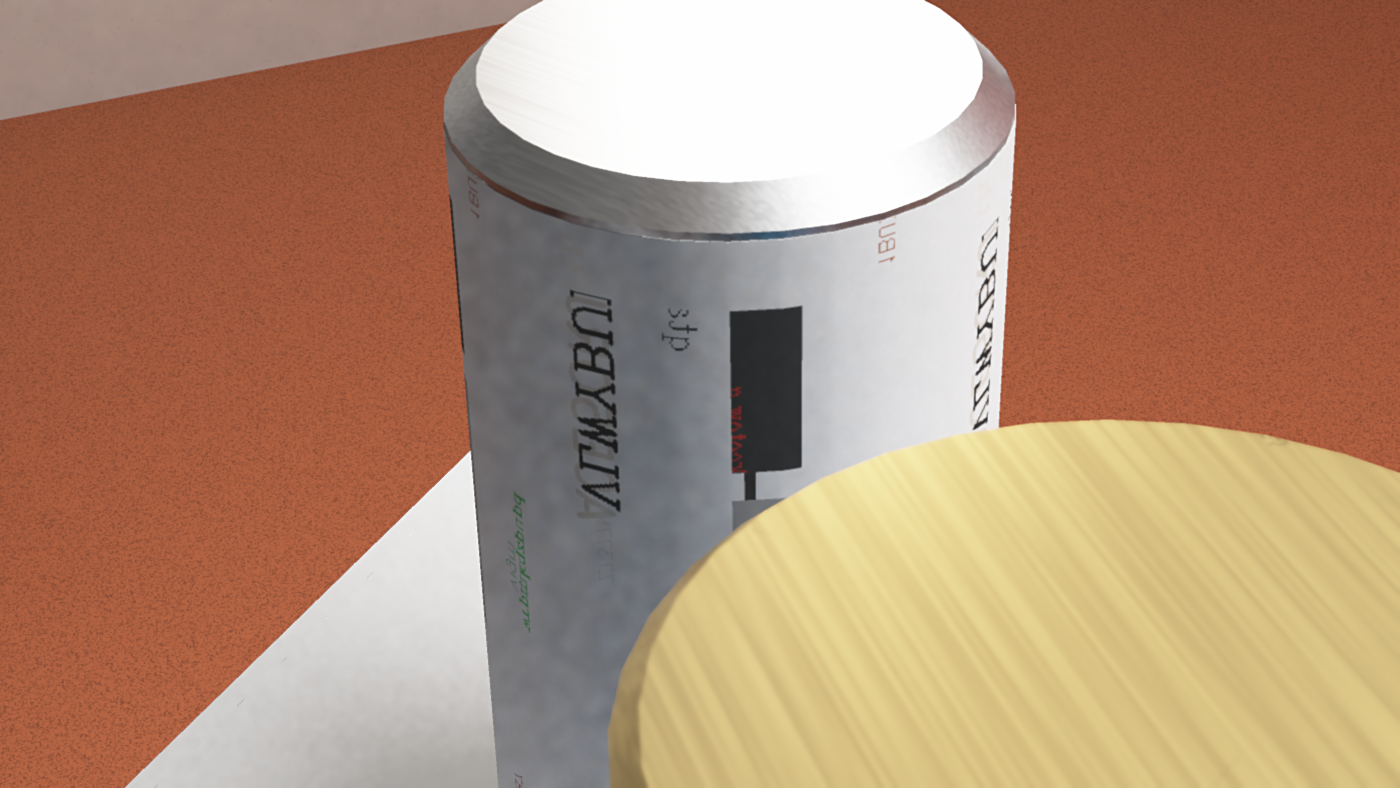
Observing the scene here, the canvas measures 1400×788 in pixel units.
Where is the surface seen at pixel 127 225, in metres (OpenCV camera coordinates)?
(-0.737, -0.217, 3.171)

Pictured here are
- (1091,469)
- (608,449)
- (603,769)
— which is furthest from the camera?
(603,769)

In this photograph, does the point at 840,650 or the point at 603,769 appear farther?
the point at 603,769

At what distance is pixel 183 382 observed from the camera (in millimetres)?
2850

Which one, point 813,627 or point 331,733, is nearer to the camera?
point 813,627

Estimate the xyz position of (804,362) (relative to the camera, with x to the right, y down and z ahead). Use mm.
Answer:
(11, -3, 267)

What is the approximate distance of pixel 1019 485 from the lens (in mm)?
173

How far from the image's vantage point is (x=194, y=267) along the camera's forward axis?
3076 millimetres

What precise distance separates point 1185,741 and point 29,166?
331.6 centimetres

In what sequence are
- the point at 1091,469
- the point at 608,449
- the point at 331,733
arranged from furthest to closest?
the point at 331,733 → the point at 608,449 → the point at 1091,469

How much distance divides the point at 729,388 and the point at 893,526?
0.325 ft

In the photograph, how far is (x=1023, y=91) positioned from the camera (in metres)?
3.45

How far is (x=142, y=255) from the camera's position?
310.4 cm

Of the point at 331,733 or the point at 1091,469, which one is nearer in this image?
the point at 1091,469

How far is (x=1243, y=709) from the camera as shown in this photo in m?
0.15

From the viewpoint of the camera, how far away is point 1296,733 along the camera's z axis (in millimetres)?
151

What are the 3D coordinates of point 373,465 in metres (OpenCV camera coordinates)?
(-0.358, 0.078, 2.699)

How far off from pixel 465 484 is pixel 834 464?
0.16 metres

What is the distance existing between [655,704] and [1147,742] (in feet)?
0.10

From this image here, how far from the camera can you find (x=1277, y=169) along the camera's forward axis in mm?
3242

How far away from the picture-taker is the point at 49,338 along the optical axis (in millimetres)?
2938

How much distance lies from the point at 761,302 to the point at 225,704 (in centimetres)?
15.2

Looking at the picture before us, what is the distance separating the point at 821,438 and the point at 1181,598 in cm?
11.3
